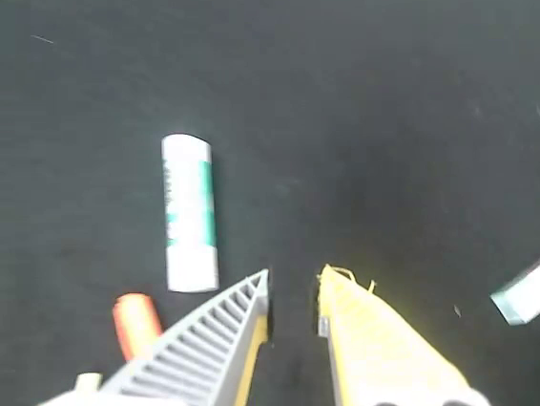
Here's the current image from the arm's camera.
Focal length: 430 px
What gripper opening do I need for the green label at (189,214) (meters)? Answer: About 0.024m, judging by the image.
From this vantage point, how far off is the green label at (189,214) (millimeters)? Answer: I'd estimate 214mm.
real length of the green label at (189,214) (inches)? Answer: Probably 3.1in.
